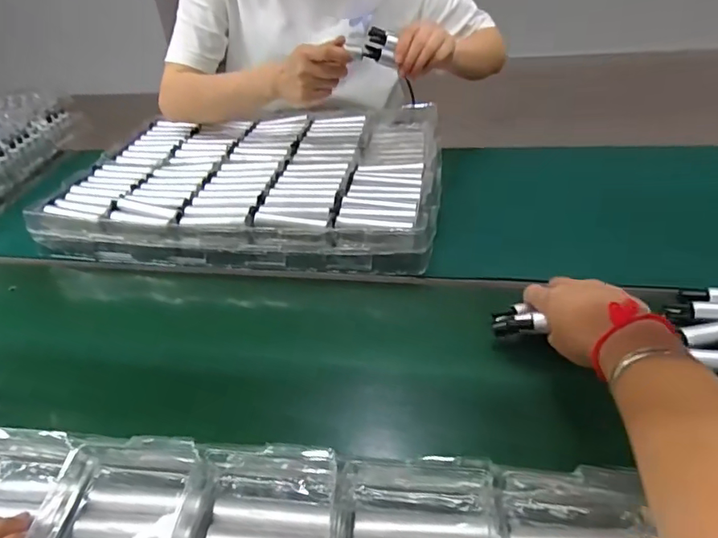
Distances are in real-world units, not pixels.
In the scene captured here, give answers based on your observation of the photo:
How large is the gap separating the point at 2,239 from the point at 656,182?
4.540 ft

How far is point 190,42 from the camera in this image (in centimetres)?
78.6

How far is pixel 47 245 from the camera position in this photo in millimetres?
613

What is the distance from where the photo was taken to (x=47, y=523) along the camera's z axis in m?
0.327

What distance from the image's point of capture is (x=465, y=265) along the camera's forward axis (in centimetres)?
153.9

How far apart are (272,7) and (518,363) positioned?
64.3 cm

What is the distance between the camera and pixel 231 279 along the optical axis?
61.6 cm

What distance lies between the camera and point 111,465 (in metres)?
0.364

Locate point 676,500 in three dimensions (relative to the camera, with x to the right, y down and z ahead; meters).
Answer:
(0.152, 0.112, 0.258)

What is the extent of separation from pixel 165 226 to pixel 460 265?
1.091m

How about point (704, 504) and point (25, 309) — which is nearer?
point (704, 504)

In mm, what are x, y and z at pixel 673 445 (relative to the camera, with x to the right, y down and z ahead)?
(162, 91, 276)

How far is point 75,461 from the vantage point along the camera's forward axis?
0.354 m

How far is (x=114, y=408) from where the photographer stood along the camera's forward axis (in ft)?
2.041

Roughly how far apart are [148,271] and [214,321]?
105mm

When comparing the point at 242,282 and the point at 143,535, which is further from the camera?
the point at 242,282

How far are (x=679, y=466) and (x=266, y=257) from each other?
1.392 feet

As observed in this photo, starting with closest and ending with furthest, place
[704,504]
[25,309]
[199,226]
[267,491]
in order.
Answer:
[704,504] → [267,491] → [199,226] → [25,309]

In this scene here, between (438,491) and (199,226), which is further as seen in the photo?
(199,226)

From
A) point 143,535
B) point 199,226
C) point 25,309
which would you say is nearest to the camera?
point 143,535

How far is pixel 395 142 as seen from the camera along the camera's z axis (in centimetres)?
81.3

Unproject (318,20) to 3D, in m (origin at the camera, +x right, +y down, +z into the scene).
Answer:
(-0.065, -0.397, 0.800)

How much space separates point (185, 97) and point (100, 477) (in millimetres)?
618
